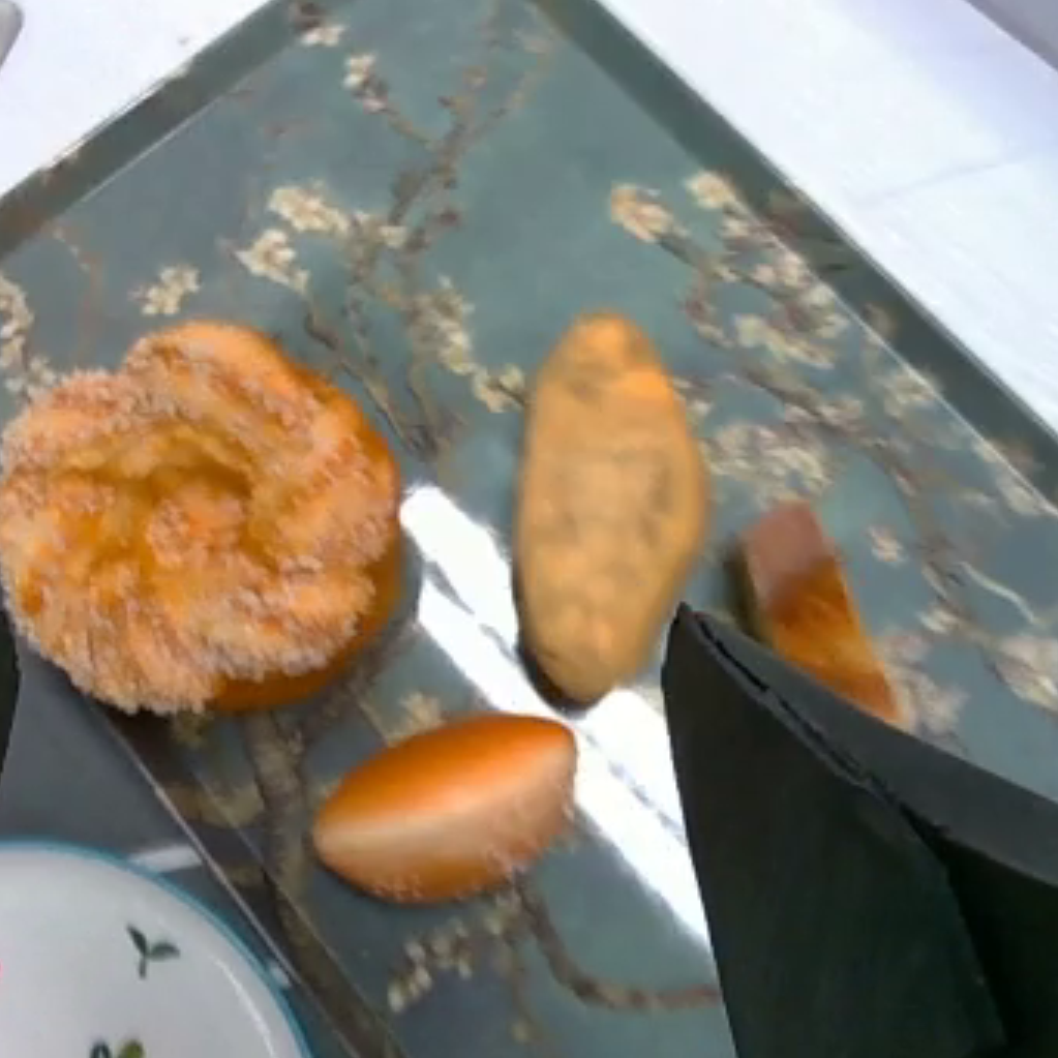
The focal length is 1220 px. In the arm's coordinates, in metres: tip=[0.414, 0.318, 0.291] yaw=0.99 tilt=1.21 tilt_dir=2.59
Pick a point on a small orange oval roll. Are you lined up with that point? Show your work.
Small orange oval roll: pixel (460, 805)
Going straight down, the gripper lands at: (416, 798)
Gap right in the image ≈ 0.013 m
Gap up in the image ≈ -0.002 m
Image right, in the arm's axes = (cos(yaw), sin(yaw)) = (cos(0.99), sin(0.99)) = (0.549, 0.836)
Image up, in the arm's axes = (-sin(yaw), cos(yaw)) = (-0.836, 0.549)
Move = gap right × image right + gap up × image up = 0.013 × (0.549, 0.836) + (-0.002) × (-0.836, 0.549) = (0.009, 0.010) m
Goal = tip + move = (0.414, 0.318) + (0.009, 0.010) = (0.423, 0.328) m
Distance to move = √(0.009² + 0.010²) = 0.013 m
Lined up (within 0.02 m)? 0.013 < 0.02, so yes
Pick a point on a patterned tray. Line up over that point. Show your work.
Patterned tray: pixel (432, 159)
Going straight down, the gripper lands at: (416, 798)
Gap right in the image ≈ 0.005 m
Gap up in the image ≈ 0.241 m
Image right, in the arm's axes = (cos(yaw), sin(yaw)) = (cos(0.99), sin(0.99)) = (0.549, 0.836)
Image up, in the arm's axes = (-sin(yaw), cos(yaw)) = (-0.836, 0.549)
Move = gap right × image right + gap up × image up = 0.005 × (0.549, 0.836) + 0.241 × (-0.836, 0.549) = (-0.199, 0.136) m
Goal = tip + move = (0.414, 0.318) + (-0.199, 0.136) = (0.215, 0.454) m
Distance to move = √((-0.199)² + 0.136²) = 0.241 m
Lined up to begin with (within 0.02 m)? 0.241 ≥ 0.02, so no
